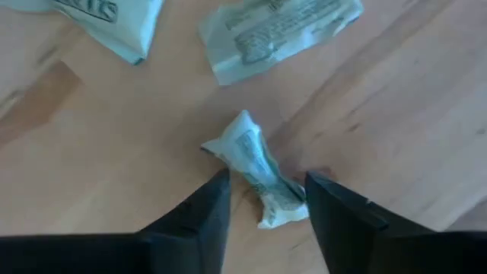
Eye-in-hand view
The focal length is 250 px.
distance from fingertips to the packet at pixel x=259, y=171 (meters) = 0.012
